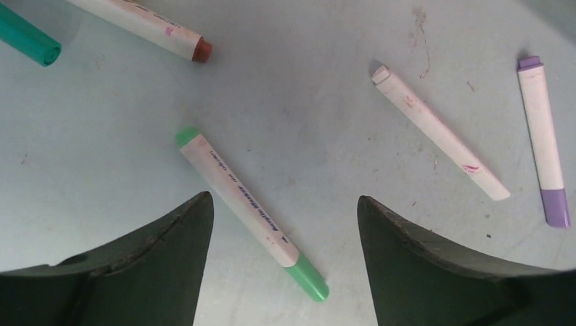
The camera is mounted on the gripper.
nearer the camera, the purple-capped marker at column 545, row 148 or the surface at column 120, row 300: the surface at column 120, row 300
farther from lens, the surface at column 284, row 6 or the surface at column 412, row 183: the surface at column 412, row 183
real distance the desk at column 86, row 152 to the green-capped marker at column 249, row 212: 8.6 cm
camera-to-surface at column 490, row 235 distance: 21.6 cm
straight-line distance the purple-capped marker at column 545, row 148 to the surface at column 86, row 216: 28.4 cm
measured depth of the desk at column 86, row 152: 15.1 cm
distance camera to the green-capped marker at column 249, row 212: 17.1 cm
